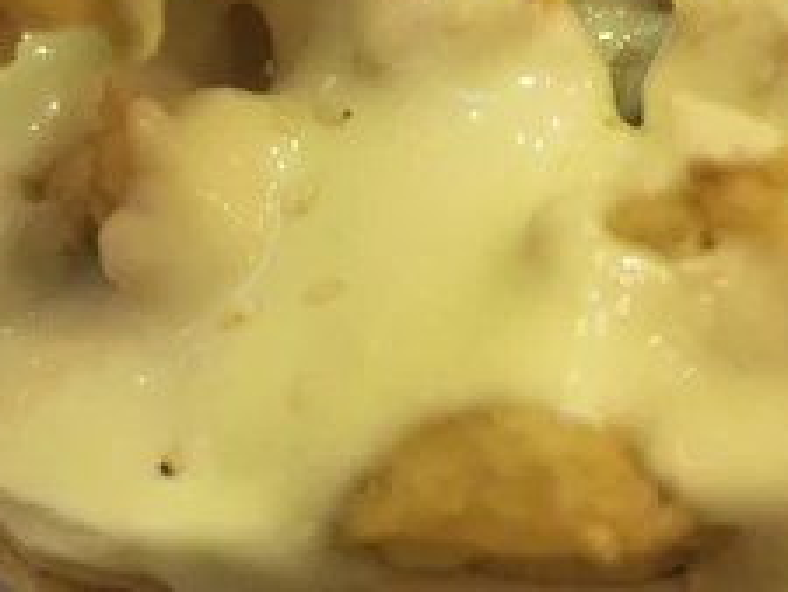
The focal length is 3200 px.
The depth of the fried shrimp located at 516,502 is 10.9in.
The depth of the spot at pixel 99,211 is 11.8in.
The depth of the food on plate located at 632,166 is 11.6in.
